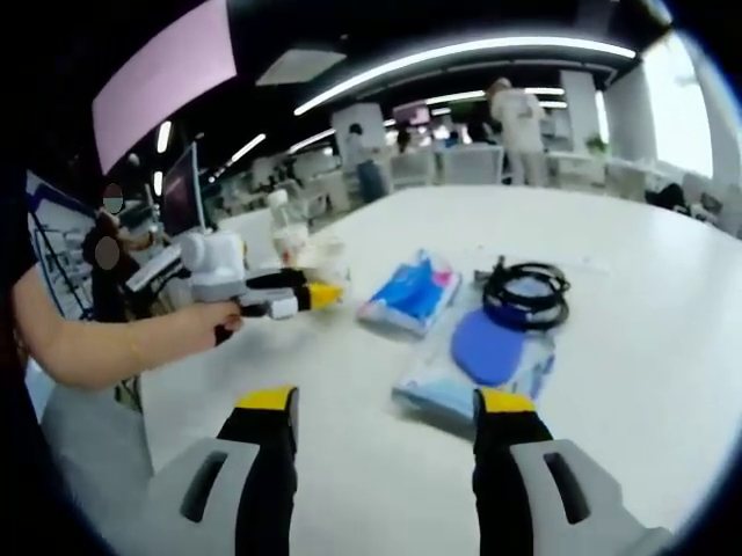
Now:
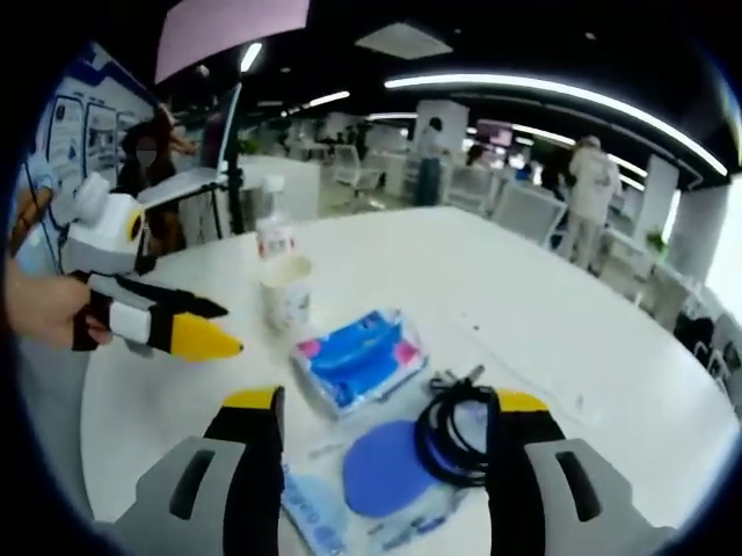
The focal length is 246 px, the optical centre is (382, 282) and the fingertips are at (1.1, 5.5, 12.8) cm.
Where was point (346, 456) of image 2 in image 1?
[452, 350]
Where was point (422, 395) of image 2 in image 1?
[474, 292]
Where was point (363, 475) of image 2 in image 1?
[475, 354]
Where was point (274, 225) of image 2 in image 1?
[291, 231]
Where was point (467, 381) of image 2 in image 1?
[499, 266]
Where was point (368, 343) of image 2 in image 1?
[411, 282]
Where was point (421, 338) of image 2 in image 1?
[449, 262]
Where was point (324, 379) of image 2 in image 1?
[401, 311]
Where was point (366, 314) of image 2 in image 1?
[396, 269]
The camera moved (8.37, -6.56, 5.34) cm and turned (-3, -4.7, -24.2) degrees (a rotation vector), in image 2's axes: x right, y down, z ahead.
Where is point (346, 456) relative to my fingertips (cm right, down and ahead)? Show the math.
Same point in image 1: (452, 350)
Lens distortion: too large to triangulate
Depth ≈ 16.4 cm
Right of the camera ≈ -3.0 cm
Down from the camera ≈ 14.5 cm
Offset = (right, down, depth) - fingertips = (-3.0, 14.5, 16.4) - (1.1, 5.5, 12.8) = (-4.1, 9.0, 3.6) cm
If I closed now, would that point be between the fingertips? no
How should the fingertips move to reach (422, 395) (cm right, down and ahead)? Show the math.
Same point in image 1: (474, 292)
Lens distortion: too large to triangulate
Depth ≈ 22.1 cm
Right of the camera ≈ 3.9 cm
Down from the camera ≈ 11.1 cm
Offset = (right, down, depth) - fingertips = (3.9, 11.1, 22.1) - (1.1, 5.5, 12.8) = (2.8, 5.6, 9.3) cm
If I closed now, would that point be between the fingertips? no
